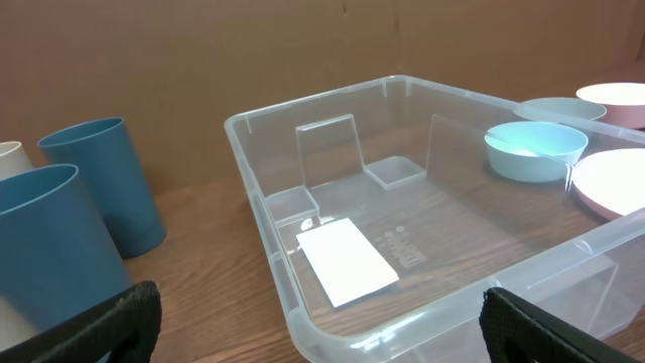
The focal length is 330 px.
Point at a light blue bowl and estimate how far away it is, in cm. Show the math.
Pixel: (536, 147)
Edge pixels: (488, 151), (583, 151)
Size in pixels = 583 - 488 = 95 px
Real size ≈ 9.4 cm
Distance = focal length · real size / size in pixels = 330 · 9.4 / 95 = 32.7 cm
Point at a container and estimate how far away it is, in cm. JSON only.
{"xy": [364, 152], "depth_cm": 51.2}
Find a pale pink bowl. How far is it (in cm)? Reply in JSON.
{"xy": [619, 96], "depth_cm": 55.8}
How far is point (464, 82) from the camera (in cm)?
68.6
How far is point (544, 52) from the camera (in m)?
0.72
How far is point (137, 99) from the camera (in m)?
0.51
